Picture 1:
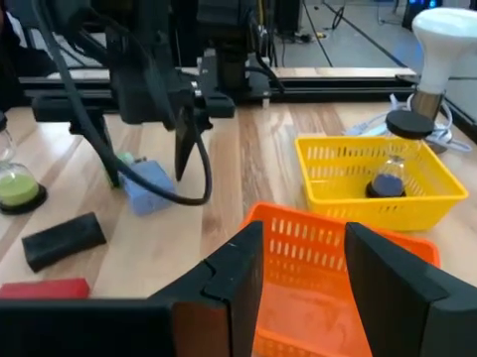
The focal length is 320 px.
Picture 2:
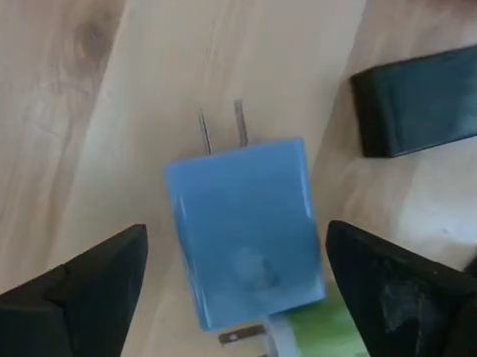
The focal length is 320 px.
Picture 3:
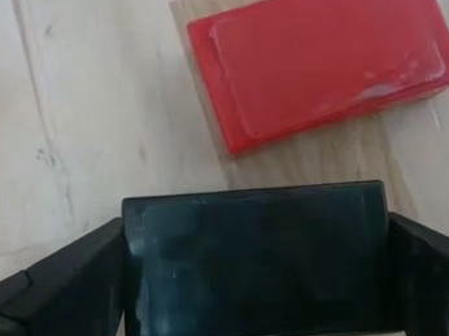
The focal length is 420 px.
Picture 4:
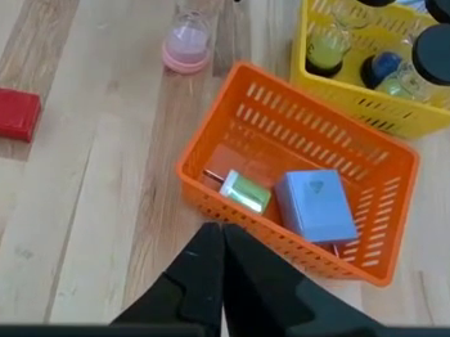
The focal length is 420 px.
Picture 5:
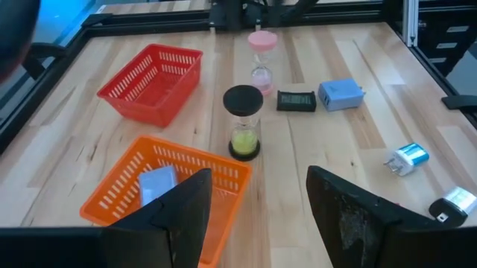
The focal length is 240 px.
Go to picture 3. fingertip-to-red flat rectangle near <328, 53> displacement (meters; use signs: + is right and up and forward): [0.016, 0.045, 0.007]
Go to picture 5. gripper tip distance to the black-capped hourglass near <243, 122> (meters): 0.192
